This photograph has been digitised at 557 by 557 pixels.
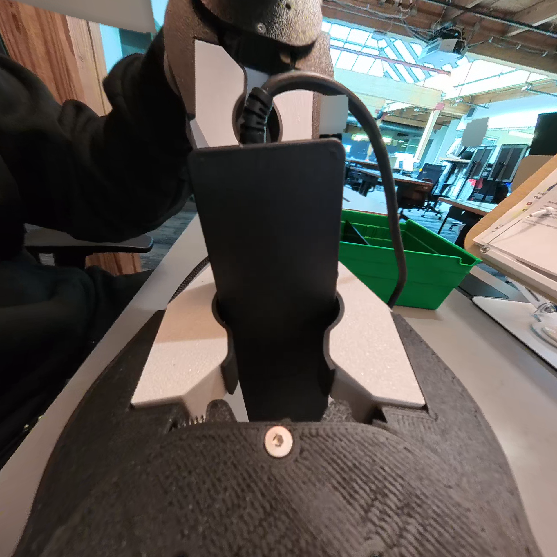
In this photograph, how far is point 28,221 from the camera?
29.9 cm

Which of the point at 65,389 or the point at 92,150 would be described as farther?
the point at 92,150

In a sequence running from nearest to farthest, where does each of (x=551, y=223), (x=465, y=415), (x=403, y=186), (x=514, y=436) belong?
1. (x=465, y=415)
2. (x=514, y=436)
3. (x=551, y=223)
4. (x=403, y=186)

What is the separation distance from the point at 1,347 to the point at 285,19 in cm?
30.8

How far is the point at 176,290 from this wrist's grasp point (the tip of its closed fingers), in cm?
23.6

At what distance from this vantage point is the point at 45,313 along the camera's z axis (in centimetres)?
23.8

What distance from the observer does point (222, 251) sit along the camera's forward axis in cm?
7.8

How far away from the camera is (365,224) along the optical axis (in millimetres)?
525

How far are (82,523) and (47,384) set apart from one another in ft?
1.001

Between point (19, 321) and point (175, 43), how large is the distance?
0.253 m

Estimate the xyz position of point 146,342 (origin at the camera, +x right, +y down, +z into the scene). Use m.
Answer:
(-0.043, 0.021, 0.077)

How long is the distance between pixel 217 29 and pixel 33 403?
0.350 metres

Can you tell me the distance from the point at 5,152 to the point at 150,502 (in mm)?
365

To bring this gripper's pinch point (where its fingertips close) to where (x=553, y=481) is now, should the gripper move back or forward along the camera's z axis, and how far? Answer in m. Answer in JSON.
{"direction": "forward", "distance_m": 0.040}

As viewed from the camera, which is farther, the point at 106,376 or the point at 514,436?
the point at 514,436

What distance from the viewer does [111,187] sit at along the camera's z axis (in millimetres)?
263

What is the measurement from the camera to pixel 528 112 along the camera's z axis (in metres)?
4.975

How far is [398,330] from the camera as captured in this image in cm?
8.2

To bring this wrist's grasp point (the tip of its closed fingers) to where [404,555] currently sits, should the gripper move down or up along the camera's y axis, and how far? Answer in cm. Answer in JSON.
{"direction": "down", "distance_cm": 5.8}

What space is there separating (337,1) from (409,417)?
5.994m

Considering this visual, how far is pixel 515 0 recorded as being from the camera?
3704mm

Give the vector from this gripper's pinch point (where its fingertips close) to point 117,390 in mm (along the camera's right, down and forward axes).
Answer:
(-43, 45, -90)

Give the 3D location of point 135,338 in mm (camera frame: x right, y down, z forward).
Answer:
(-48, 20, 78)

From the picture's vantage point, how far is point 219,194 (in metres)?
0.070

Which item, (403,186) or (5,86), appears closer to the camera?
(5,86)

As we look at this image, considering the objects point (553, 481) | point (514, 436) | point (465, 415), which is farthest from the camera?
point (514, 436)

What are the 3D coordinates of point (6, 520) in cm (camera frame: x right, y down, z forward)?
(-15.3, 13.6, 13.1)
